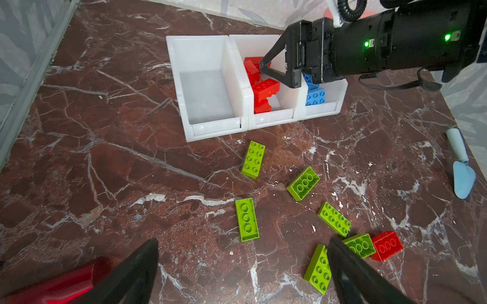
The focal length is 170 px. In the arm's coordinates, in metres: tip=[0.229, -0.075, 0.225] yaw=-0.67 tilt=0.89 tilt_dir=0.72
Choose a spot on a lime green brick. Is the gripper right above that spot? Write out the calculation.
Lime green brick: at (328, 214)
Where the gripper would land: (212, 236)
Offset right in the picture ≈ 0.226 m
Offset up in the picture ≈ 0.035 m
Picture right, in the arm's axes = (cos(yaw), sin(yaw)) = (cos(-0.67), sin(-0.67)) = (0.784, -0.621)
Picture up, in the arm's axes = (-sin(yaw), cos(yaw)) = (0.621, 0.784)
Move = offset right × picture right + offset up × picture up = 0.226 × (0.784, -0.621) + 0.035 × (0.621, 0.784) = (0.199, -0.113) m
Target = tip + move = (0.229, -0.075) + (0.199, -0.113) = (0.428, -0.188) m
Distance to move = √(0.199² + (-0.113)²) = 0.229 m
Lined up (within 0.02 m)? 0.229 ≥ 0.02, so no
